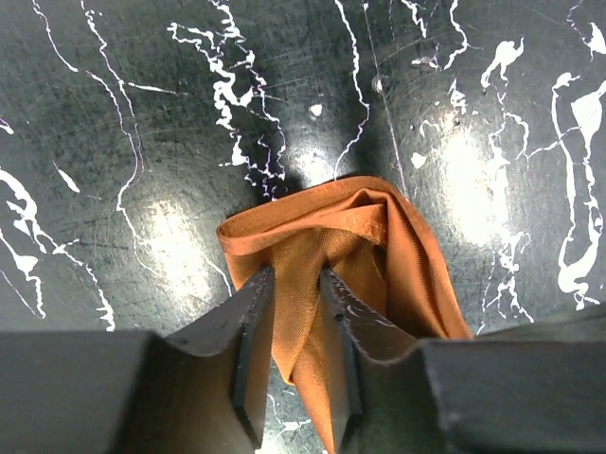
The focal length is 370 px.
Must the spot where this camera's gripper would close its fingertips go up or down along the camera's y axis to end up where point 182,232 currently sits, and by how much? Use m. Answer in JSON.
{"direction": "up", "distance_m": 0.019}

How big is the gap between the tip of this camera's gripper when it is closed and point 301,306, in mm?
15

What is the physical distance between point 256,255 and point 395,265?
0.183 feet

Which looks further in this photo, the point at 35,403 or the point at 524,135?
the point at 524,135

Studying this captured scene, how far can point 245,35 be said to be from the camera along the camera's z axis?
0.459 ft

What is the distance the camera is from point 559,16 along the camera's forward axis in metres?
0.152

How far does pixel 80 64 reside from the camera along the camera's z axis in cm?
13.6

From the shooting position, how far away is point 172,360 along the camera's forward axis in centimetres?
4.1

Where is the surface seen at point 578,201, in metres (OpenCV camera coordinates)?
(0.129, -0.013, 0.172)

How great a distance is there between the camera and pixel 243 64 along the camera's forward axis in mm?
142

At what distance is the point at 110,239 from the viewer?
0.498ft

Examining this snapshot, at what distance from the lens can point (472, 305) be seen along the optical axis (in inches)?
7.01

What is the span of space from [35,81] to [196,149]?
0.204 feet

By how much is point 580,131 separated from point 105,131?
0.666 ft

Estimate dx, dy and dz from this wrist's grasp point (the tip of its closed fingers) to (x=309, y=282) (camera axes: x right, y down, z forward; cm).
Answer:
(0.4, 0.2, 0.5)

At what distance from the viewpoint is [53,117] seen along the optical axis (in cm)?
13.9

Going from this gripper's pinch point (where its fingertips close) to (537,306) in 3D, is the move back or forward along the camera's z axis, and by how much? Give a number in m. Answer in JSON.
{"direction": "forward", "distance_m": 0.033}

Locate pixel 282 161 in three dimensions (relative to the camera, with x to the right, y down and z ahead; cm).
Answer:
(-0.9, -2.9, 15.2)

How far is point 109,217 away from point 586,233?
0.714ft

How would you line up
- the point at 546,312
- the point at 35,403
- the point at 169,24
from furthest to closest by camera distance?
the point at 546,312, the point at 169,24, the point at 35,403

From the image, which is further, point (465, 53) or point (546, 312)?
point (546, 312)

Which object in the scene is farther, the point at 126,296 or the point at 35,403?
the point at 126,296

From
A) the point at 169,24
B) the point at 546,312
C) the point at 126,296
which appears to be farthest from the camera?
the point at 546,312

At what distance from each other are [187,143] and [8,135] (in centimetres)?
6.7

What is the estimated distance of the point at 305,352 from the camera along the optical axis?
0.524 ft

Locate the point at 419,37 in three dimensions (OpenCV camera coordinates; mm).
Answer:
(47, -78, 147)

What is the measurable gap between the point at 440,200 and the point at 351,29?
8.1cm
